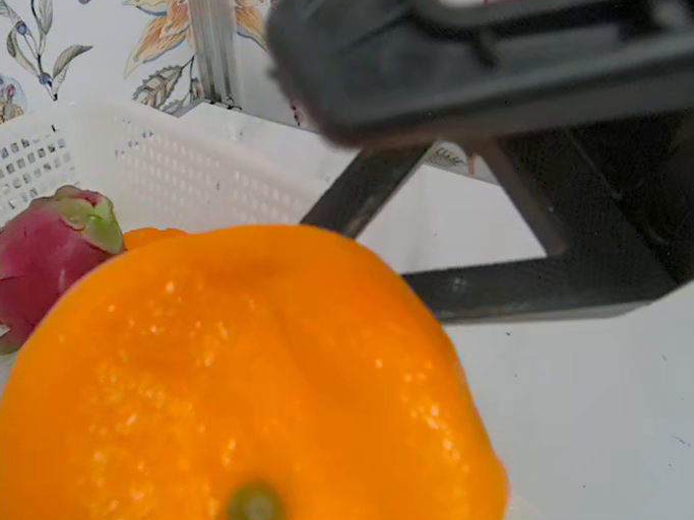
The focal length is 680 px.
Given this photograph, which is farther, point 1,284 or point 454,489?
point 1,284

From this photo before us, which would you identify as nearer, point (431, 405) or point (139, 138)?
point (431, 405)

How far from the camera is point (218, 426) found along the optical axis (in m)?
0.079

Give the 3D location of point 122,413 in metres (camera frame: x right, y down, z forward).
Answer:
(-0.026, 0.016, 0.077)

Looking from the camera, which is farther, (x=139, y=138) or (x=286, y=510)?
(x=139, y=138)

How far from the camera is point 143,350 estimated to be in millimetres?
80

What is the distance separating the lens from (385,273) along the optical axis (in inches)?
3.73

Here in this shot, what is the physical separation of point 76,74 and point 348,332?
715 mm

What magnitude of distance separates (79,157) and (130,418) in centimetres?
58.9

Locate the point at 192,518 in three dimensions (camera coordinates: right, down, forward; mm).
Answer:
(-17, 26, 75)

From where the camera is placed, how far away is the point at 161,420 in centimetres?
7.7

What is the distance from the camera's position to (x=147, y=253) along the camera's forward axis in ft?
0.292

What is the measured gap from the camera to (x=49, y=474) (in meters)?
0.075

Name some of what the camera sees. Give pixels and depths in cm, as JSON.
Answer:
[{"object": "orange", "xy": [248, 512], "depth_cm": 7.7}]

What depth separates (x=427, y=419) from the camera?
8.4 centimetres

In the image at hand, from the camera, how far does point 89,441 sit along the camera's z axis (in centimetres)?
7.5

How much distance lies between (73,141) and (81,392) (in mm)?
582
